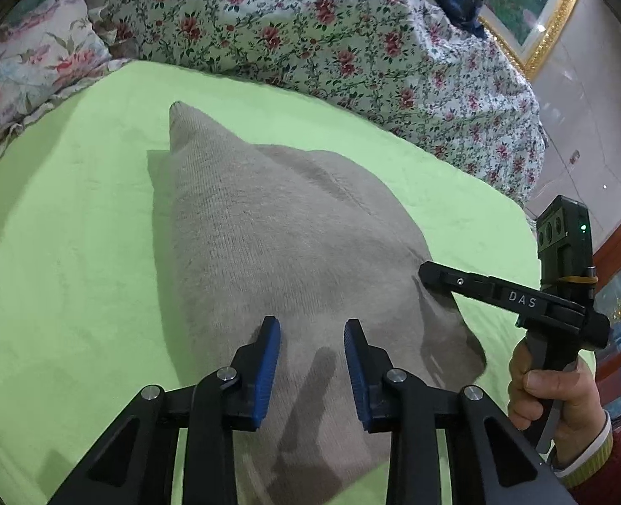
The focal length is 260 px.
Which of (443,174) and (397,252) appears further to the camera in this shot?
(443,174)

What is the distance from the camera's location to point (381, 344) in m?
0.156

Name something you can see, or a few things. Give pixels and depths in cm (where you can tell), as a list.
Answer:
- green sheet (64, 249)
- floral quilt (338, 38): 33.8 cm
- beige knit garment (274, 245): 14.5 cm
- floral pillow (34, 72)

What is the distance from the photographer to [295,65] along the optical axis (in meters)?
0.375

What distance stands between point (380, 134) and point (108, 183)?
1.533ft

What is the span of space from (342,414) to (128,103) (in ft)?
1.294

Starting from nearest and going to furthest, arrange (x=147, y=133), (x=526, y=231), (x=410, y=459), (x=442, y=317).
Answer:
(x=410, y=459) < (x=442, y=317) < (x=147, y=133) < (x=526, y=231)

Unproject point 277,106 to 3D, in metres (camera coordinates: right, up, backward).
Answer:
(-0.051, 0.226, -0.357)

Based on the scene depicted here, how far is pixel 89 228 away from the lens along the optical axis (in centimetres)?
15.6

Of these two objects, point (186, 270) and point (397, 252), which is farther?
point (397, 252)

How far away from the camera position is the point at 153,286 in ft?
0.519

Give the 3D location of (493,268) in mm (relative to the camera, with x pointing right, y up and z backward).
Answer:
(336, -28, -392)

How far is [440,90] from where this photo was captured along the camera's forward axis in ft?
1.431

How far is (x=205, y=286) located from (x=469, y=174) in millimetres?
734

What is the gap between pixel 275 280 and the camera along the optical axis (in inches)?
5.31

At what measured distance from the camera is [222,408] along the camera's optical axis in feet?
0.198

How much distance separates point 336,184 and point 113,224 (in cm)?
20.3

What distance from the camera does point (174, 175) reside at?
16.6 centimetres
